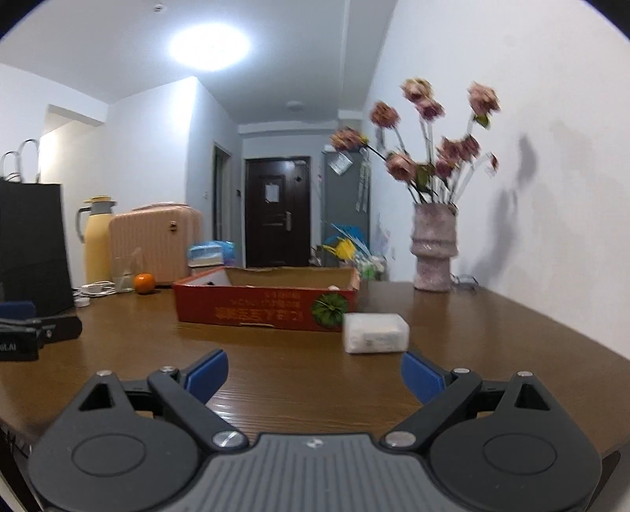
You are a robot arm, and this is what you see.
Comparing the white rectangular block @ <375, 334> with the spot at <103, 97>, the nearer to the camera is the white rectangular block @ <375, 334>.
